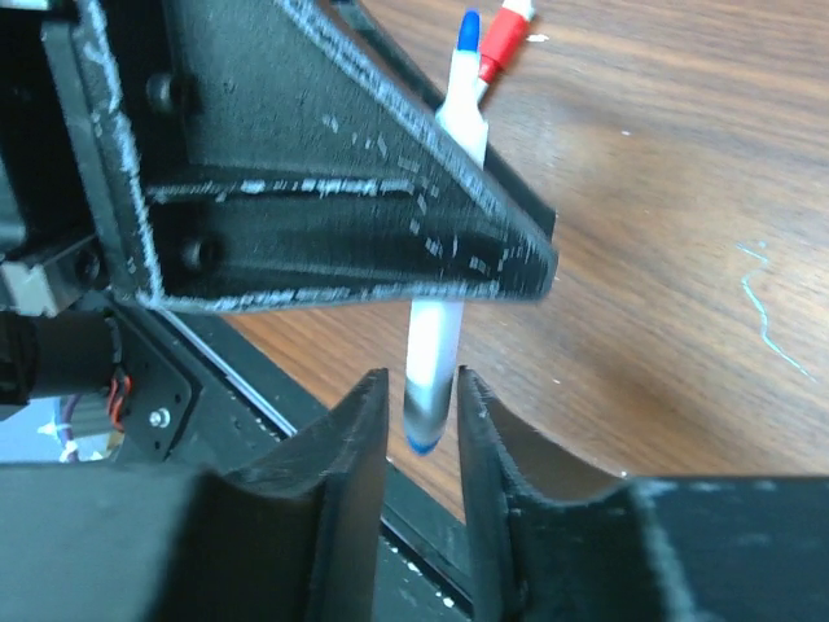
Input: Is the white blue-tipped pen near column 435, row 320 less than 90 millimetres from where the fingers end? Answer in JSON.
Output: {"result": true}
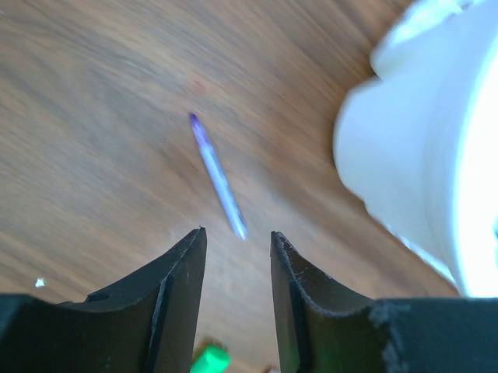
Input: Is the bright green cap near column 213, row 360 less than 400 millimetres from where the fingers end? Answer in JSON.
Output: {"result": true}
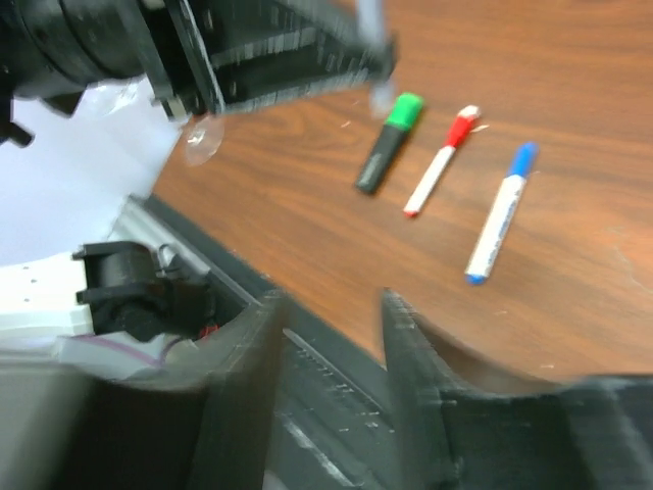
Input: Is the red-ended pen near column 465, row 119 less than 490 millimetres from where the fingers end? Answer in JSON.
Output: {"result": true}
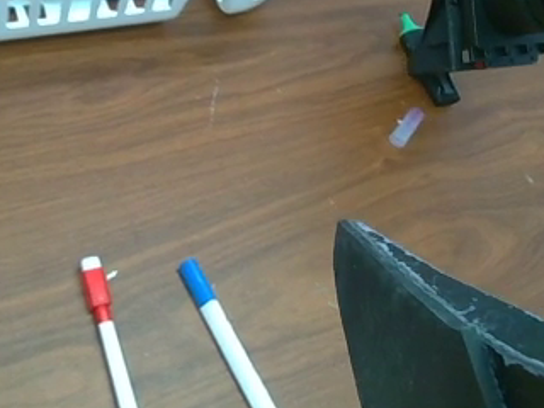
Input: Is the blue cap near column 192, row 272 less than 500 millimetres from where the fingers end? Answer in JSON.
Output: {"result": true}
